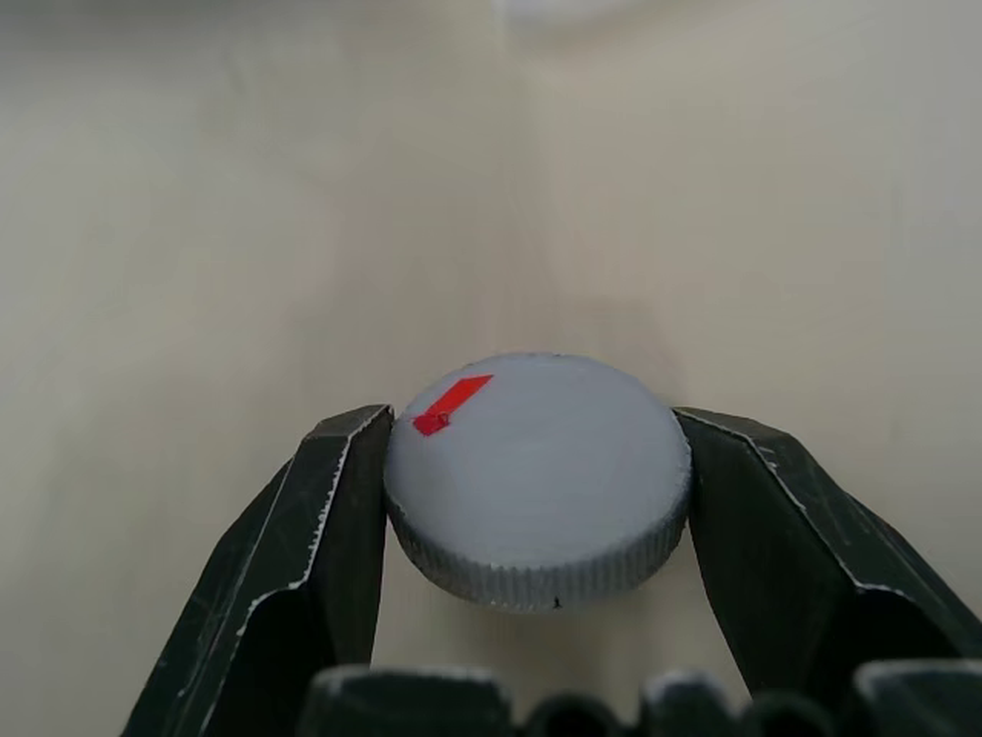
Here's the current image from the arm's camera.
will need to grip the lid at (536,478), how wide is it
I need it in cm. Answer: 4.3 cm
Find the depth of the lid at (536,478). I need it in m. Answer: 0.085 m
